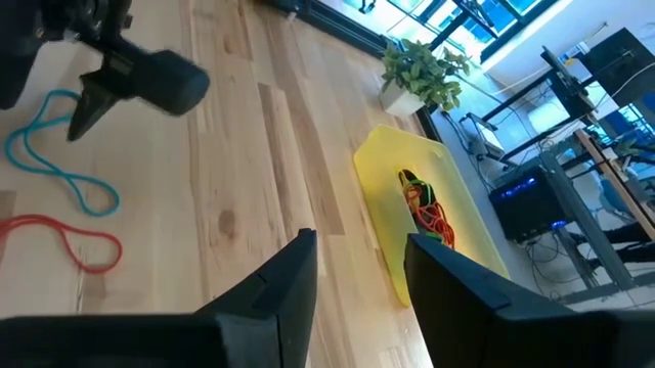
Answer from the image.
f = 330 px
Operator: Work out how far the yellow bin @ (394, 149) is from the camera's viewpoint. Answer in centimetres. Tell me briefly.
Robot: 53.3 centimeters, roughly.
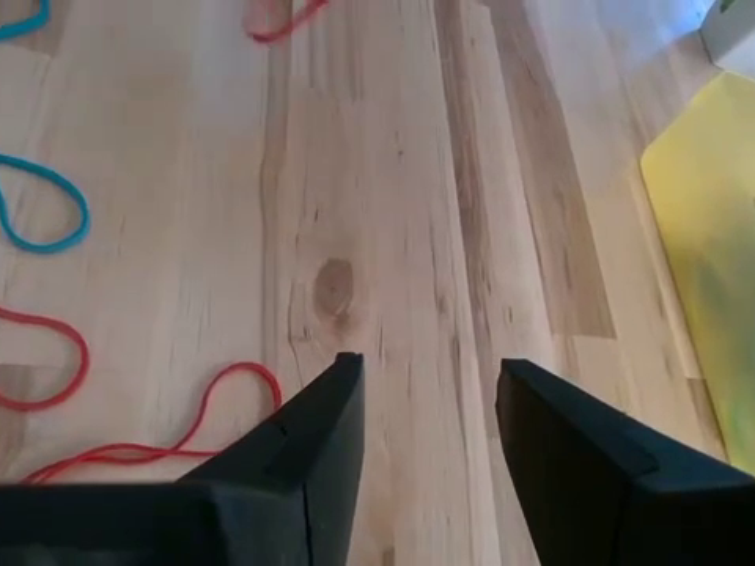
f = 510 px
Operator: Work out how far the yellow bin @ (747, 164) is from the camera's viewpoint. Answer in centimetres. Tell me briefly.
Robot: 26.9 centimeters, roughly.
